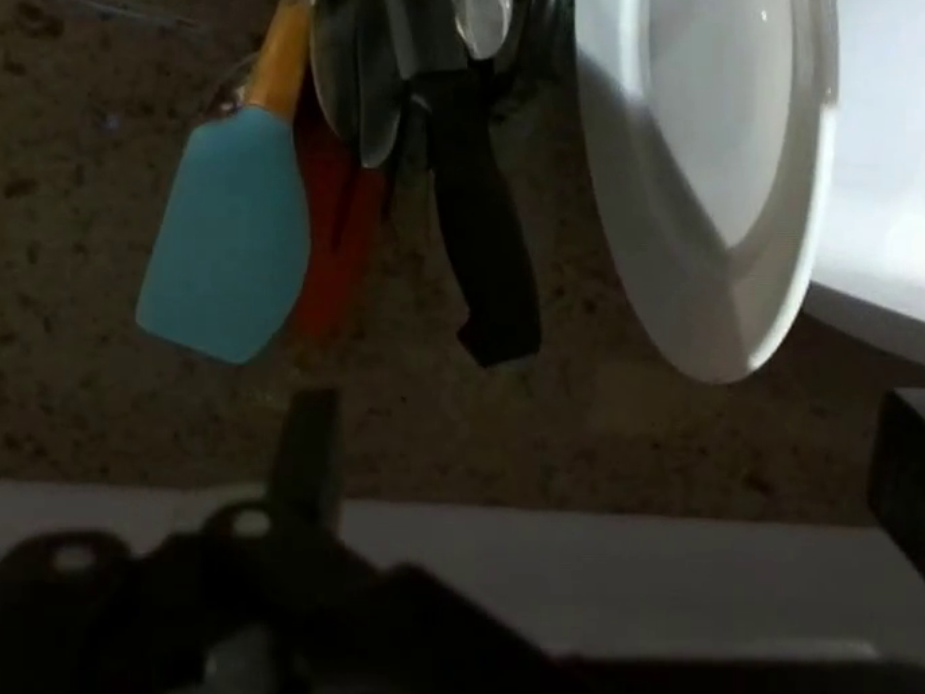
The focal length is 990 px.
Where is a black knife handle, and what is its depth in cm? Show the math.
Location: (486, 220)
Opposite edges: (457, 88), (506, 364)
Apparent size = √((506 − 457)² + (364 − 88)²) = 280 px
Real size ≈ 10.7 cm
Distance from the camera = focal length × real size ÷ apparent size = 990 × 10.7 ÷ 280 = 37.8 cm
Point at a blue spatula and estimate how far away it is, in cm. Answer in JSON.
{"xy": [229, 233], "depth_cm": 35.7}
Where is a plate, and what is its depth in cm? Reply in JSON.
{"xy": [716, 43], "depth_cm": 34.1}
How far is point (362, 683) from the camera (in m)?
0.09
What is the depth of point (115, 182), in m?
0.47
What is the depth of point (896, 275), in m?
0.30
